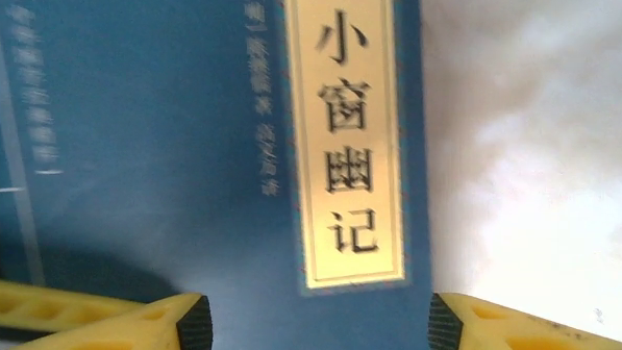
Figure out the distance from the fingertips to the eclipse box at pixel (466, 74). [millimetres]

no eclipse box in view

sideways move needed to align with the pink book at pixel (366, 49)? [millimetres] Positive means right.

pink book not visible

